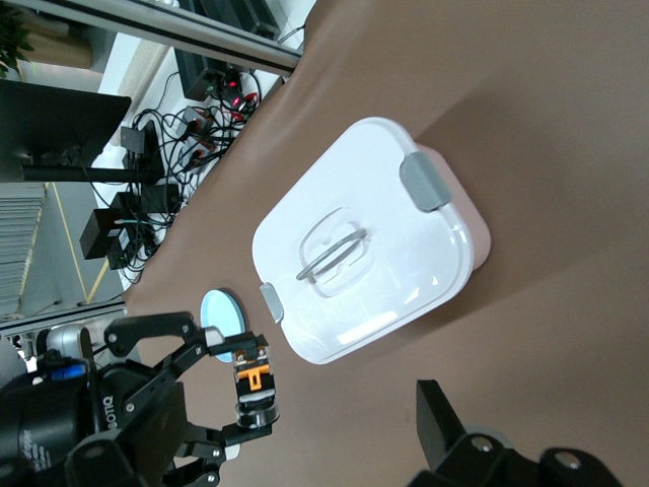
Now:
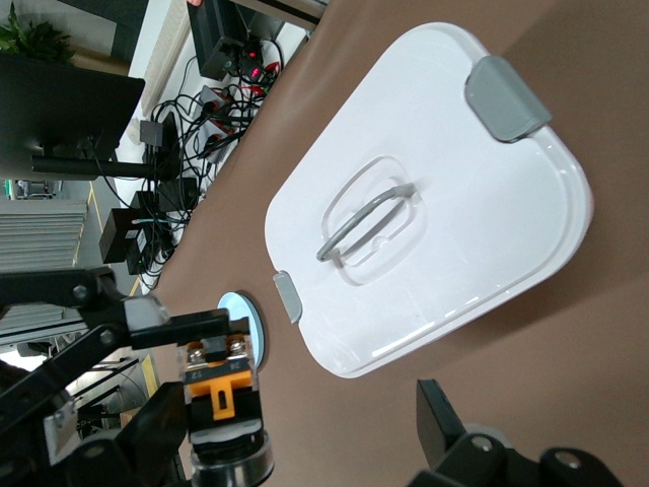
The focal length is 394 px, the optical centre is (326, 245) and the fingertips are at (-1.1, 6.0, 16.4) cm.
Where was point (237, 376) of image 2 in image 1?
[262, 367]
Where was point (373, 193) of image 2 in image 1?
[337, 232]
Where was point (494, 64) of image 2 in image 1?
[418, 159]
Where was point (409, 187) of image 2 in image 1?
[362, 231]
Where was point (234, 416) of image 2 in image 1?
[261, 388]
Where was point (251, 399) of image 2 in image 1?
[269, 379]
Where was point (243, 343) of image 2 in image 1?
[264, 350]
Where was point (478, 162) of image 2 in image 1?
[407, 221]
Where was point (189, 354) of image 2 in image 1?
[237, 357]
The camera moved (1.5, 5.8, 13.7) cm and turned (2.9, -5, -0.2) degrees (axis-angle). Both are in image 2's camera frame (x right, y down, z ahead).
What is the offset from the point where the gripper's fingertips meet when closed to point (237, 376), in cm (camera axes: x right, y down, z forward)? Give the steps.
Same point in image 1: (262, 367)
Lens distortion: small
With the camera's turn undone = (262, 367) rotated by (-2.9, 5, 0.2) degrees = (296, 388)
Parallax in x = 296 - 237 = 59 px
Pixels from centre = 296 - 326 = -30 px
Depth = (focal length * move right - pixels from centre * move ahead) / parallax = (394 * 1.5 - (-30) * 13.7) / 59 = (591 - (-411)) / 59 = 1002 / 59 = 17.0 cm
Right of the camera = (x - centre x) * depth / focal length = (237 - 326) * 17.0 / 394 = -3.8 cm
Down from the camera = (y - centre y) * depth / focal length = (376 - 245) * 17.0 / 394 = 5.7 cm
From the fingertips = (right, down, depth) - fingertips = (-3.8, 5.7, 17.0) - (-1.1, 6.0, 16.4) = (-2.7, -0.3, 0.6) cm
Would the fingertips close on that exact spot? maybe
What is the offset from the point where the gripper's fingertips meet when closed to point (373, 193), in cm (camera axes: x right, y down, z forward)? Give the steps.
Same point in image 1: (337, 232)
Lens distortion: small
With the camera's turn undone = (337, 232) rotated by (-2.9, 5, 0.2) degrees = (372, 252)
Parallax in y = 252 - 193 = 59 px
Pixels from centre = 252 - 245 = 7 px
Depth = (focal length * move down - pixels from centre * move ahead) / parallax = (394 * 5.8 - 7 * 13.7) / 59 = (2285.2 - 95.9) / 59 = 2189.3 / 59 = 37.1 cm
Right of the camera = (x - centre x) * depth / focal length = (373 - 326) * 37.1 / 394 = 4.4 cm
Down from the camera = (y - centre y) * depth / focal length = (193 - 245) * 37.1 / 394 = -4.9 cm
From the fingertips = (right, down, depth) - fingertips = (4.4, -4.9, 37.1) - (-1.1, 6.0, 16.4) = (5.5, -10.9, 20.7) cm
Would the fingertips close on that exact spot? no
